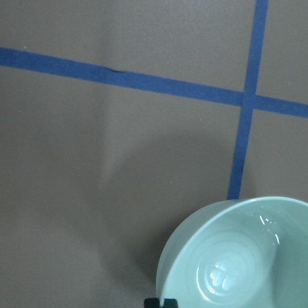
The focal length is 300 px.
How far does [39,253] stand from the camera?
17.8 cm

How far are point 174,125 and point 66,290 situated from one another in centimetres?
12.6

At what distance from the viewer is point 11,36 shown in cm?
15.9

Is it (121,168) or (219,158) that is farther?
(219,158)

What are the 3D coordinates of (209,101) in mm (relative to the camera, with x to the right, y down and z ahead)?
(37, -35, 201)

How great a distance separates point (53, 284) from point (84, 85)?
0.124 meters

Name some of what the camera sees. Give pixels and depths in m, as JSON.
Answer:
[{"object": "mint green bowl", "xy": [256, 253], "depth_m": 0.215}]

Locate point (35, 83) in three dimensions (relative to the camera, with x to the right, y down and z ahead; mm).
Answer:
(-67, -40, 166)

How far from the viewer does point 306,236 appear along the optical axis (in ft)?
0.648

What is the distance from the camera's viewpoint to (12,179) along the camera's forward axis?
0.551 feet

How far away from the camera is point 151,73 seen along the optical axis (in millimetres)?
186

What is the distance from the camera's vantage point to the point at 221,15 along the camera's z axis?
19.6cm

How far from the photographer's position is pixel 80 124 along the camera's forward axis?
17.6cm

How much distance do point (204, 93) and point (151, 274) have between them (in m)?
0.127

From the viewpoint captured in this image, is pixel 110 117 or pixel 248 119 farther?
pixel 248 119

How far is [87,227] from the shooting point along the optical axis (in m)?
0.185

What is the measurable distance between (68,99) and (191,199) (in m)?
0.104

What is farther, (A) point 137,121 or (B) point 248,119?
(B) point 248,119
